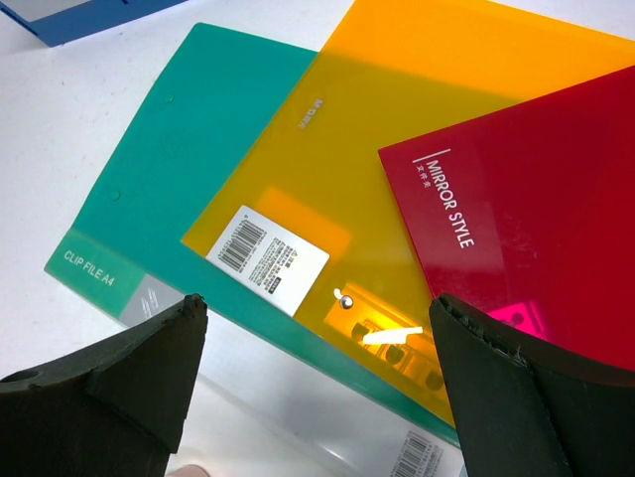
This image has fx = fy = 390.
### What distance is pixel (549, 389) from the camera at?
2.8 in

### Can you tell how much farther the camera is from the stacked green folder @ (190, 160) than from pixel (451, 145)?
2.4 in

### Need the farther of pixel (249, 175) and pixel (435, 162) from the camera.
pixel (249, 175)

### Determine whether pixel (395, 294) or pixel (104, 418) is closer to the camera.
pixel (104, 418)

### Between pixel (435, 162) and the stacked green folder @ (190, 160), how far is it?
6.8 in

### the depth at pixel (1, 298)?
12.7 in

